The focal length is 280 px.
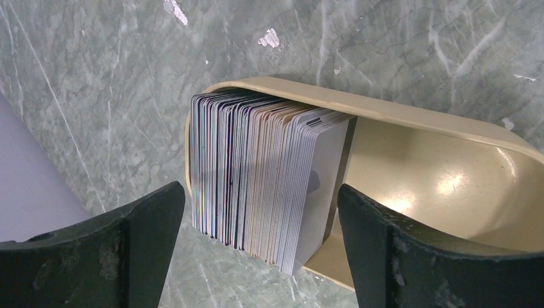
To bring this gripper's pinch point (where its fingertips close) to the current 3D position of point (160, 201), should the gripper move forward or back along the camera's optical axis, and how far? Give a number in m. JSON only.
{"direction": "back", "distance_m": 0.030}

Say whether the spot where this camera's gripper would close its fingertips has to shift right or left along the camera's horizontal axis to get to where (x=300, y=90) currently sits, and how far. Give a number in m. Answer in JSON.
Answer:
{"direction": "right", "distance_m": 0.020}

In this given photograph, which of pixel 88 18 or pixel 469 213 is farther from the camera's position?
pixel 88 18

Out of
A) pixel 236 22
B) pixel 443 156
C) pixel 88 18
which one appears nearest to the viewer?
pixel 443 156

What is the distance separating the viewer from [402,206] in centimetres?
17.2

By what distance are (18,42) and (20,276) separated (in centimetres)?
34.6

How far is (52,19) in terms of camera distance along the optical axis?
0.251 m

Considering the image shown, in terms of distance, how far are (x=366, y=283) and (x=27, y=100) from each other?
15.70 inches

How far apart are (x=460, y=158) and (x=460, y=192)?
2.0 cm

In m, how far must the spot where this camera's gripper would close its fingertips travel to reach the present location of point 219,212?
0.027

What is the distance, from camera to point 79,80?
0.265 meters

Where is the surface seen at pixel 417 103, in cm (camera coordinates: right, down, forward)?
(8.0, -2.8, 14.9)

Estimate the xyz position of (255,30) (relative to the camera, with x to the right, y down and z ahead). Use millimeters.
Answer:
(-10, -79, 174)

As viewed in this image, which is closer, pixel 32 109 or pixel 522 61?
pixel 522 61

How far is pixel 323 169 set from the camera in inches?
5.25

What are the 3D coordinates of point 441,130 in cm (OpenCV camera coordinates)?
(6.7, -1.0, 10.9)

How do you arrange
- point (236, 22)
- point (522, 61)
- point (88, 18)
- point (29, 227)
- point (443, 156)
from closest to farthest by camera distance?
1. point (522, 61)
2. point (443, 156)
3. point (236, 22)
4. point (88, 18)
5. point (29, 227)

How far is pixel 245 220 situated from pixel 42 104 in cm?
30.4

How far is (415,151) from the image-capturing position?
158 millimetres

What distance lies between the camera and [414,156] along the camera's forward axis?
15.9cm

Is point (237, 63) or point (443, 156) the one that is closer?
point (443, 156)

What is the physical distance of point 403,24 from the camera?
0.459 ft

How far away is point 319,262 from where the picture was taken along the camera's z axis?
168mm

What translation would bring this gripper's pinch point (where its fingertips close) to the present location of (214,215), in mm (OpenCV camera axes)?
(-26, 17, 7)

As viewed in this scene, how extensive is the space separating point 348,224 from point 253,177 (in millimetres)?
50

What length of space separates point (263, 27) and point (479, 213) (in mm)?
167

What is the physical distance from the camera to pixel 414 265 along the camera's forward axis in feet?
0.233
